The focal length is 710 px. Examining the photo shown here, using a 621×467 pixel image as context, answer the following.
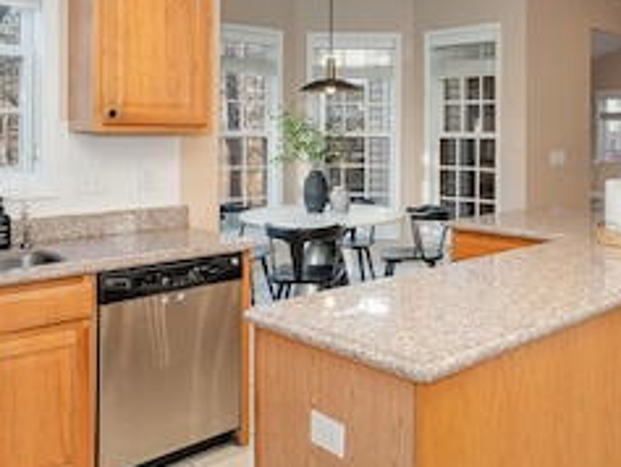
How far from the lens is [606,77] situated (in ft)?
32.5

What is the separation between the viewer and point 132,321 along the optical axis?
294 centimetres

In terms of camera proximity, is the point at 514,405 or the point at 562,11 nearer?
the point at 514,405

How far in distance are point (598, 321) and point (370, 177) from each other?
4.86 metres

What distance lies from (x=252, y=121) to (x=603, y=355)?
16.1 ft

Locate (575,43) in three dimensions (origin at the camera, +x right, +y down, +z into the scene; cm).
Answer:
(234, -167, 576)

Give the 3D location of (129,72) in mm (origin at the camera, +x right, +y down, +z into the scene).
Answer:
(-751, -713, 3167)

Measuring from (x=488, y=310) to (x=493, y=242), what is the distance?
5.04ft

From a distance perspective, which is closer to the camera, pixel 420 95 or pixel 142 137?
pixel 142 137

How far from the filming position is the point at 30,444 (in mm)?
2836

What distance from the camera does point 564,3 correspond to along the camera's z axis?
5.63 meters

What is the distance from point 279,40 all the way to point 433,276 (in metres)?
4.73

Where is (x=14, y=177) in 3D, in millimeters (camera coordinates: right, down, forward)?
(-1230, -272, 3312)

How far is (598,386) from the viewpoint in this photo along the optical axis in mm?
2021

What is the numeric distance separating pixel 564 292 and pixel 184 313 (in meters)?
1.64

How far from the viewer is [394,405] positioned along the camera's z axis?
160cm

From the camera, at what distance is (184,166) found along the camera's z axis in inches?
143

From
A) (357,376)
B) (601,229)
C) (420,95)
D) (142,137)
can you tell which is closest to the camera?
(357,376)

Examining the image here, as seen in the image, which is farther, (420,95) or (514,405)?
(420,95)

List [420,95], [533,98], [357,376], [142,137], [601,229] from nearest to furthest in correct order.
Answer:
[357,376], [601,229], [142,137], [533,98], [420,95]

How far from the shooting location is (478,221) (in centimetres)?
351

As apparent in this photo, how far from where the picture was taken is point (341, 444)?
1.74 metres

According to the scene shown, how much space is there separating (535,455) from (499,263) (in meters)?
0.73
